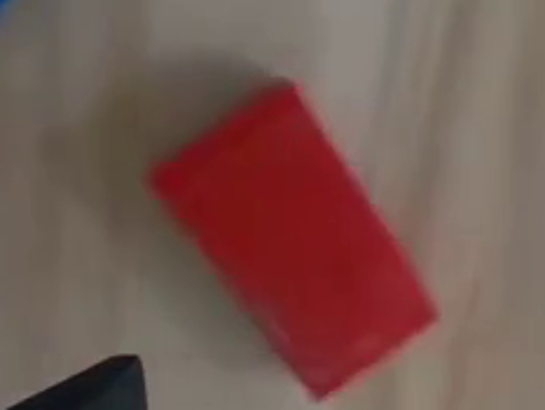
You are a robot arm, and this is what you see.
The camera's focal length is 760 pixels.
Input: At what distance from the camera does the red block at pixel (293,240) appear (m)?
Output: 0.154
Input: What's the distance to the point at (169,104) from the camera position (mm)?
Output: 161
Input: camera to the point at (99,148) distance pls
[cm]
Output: 16.1
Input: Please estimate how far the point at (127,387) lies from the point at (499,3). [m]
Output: 0.119
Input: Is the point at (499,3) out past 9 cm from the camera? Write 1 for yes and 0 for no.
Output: 1
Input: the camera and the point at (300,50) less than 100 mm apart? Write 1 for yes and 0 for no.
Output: 0
